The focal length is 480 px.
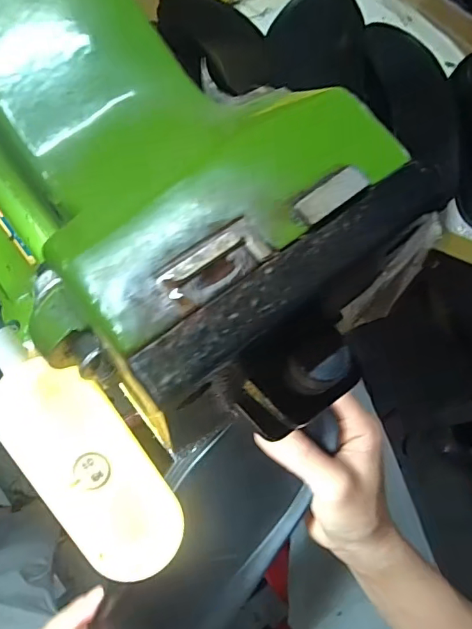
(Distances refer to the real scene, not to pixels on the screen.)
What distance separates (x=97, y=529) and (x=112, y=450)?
24mm

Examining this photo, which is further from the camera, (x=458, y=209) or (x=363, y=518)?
(x=458, y=209)

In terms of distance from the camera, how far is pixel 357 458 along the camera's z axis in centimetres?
29.5

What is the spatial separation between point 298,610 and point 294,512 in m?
0.301

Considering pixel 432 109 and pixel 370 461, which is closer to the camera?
pixel 370 461

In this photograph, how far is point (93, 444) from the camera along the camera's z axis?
5.52 inches

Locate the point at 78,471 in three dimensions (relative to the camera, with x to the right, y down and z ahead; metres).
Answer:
(-0.048, 0.048, 0.138)

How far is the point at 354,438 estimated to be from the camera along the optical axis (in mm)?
302

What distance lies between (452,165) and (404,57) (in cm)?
15.4

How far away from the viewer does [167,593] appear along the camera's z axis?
0.287 m

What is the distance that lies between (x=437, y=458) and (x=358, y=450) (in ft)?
3.299

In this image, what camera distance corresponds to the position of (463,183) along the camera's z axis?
0.522 metres

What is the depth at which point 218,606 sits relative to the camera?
0.970 feet

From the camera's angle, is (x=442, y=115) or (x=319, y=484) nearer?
(x=319, y=484)

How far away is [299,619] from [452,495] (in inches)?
32.40

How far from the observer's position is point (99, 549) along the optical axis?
0.452 ft

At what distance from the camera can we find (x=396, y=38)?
0.572m

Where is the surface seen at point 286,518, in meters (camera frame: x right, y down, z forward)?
(0.031, 0.130, 0.296)

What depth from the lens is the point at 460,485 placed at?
1.153m

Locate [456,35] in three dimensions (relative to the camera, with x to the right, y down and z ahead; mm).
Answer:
(275, -348, 655)

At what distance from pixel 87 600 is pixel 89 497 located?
0.211 m
